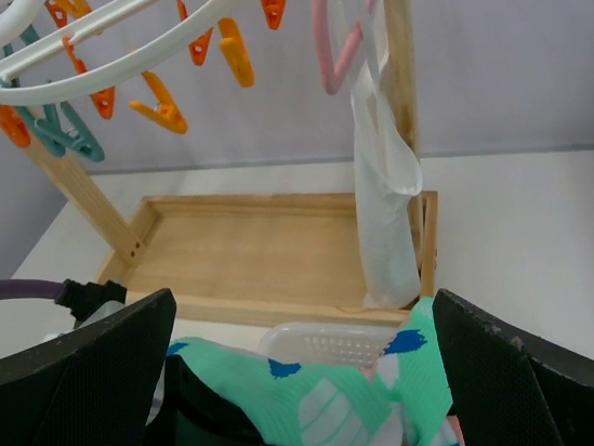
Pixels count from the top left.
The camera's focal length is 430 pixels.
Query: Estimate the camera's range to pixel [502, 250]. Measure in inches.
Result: ~24.6 in
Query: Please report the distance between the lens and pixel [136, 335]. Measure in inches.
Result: ~4.6 in
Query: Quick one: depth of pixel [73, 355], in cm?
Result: ~8.7 cm
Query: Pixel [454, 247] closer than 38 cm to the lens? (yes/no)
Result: no
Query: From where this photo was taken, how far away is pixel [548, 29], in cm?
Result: ~62.4 cm
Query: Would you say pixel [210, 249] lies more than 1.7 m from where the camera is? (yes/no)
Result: no
